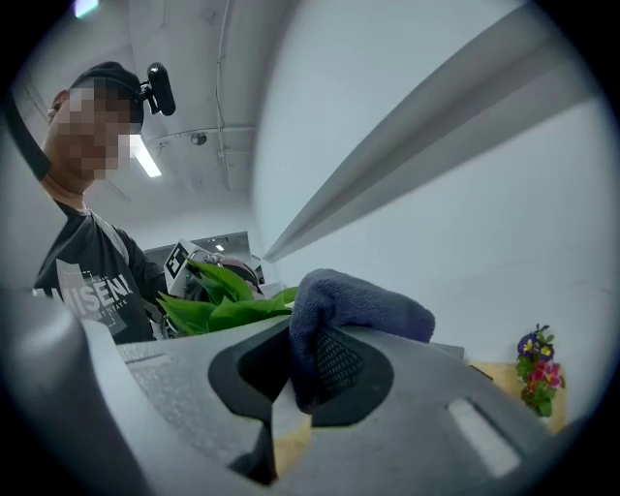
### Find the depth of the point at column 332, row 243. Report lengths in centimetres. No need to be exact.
approx. 86 centimetres

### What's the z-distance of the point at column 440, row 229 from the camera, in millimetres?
approx. 333 millimetres

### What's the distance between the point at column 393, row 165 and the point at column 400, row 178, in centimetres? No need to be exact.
approx. 5 centimetres

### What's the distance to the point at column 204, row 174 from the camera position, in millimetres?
approx. 2116 millimetres

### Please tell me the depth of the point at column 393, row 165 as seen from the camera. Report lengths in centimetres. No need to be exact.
approx. 42 centimetres

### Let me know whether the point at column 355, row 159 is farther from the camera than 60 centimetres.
no

